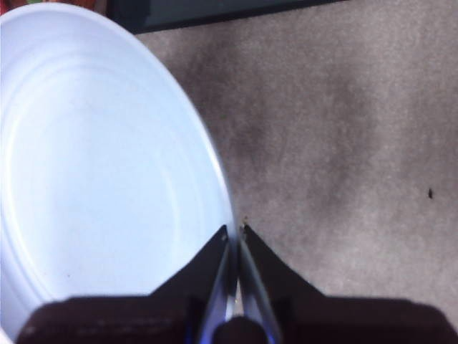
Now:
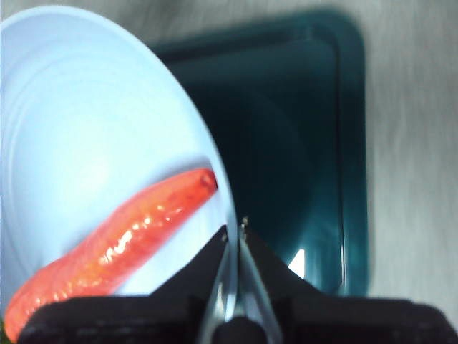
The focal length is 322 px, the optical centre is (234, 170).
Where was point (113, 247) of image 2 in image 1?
out of view
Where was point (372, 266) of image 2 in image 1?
out of view
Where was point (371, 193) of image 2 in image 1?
out of view
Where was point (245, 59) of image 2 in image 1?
out of view
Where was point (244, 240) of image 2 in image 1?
on the gripper
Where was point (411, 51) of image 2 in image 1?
out of view
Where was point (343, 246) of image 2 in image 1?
out of view
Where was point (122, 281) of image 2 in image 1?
out of view
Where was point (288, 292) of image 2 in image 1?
on the gripper
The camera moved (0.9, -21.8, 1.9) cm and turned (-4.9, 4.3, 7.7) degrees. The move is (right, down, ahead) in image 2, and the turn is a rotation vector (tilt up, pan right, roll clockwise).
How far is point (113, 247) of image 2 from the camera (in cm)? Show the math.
Match in image 1: out of view, so can't triangulate
Depth by eye ≈ 15.7 cm
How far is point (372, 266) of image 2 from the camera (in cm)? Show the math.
Match in image 1: out of view, so can't triangulate
Depth by eye ≈ 17.2 cm
